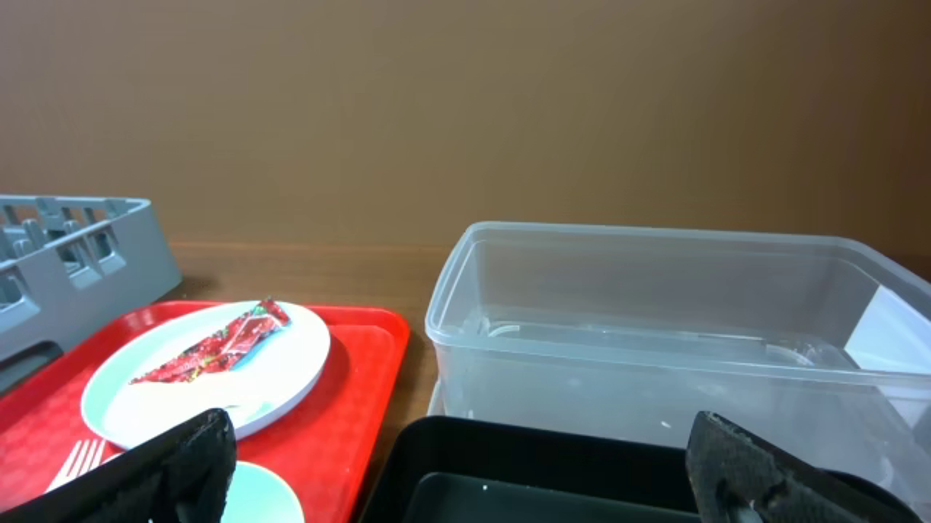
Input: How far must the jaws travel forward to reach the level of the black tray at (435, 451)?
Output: 14.9 cm.
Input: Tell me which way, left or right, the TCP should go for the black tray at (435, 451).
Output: Left.
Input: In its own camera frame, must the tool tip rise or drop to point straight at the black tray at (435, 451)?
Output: Down.
